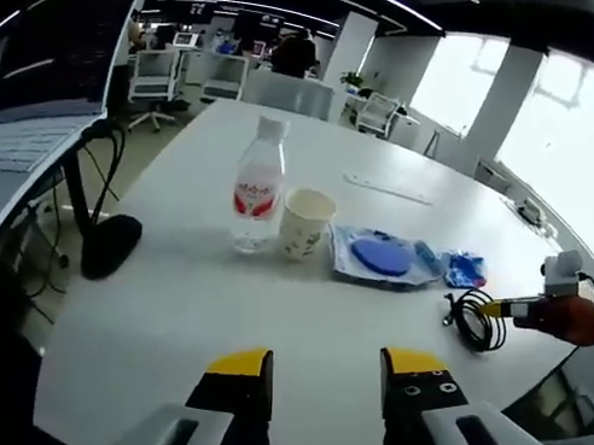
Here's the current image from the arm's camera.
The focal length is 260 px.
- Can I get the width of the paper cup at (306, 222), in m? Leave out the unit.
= 0.055
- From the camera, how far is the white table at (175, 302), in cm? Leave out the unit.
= 23.1
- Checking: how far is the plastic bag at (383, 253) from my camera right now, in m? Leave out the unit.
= 0.402
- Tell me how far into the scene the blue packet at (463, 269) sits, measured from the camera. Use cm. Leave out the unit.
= 47.2
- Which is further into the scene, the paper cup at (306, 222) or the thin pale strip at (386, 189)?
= thin pale strip
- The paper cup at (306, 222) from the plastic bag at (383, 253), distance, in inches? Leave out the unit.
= 6.4
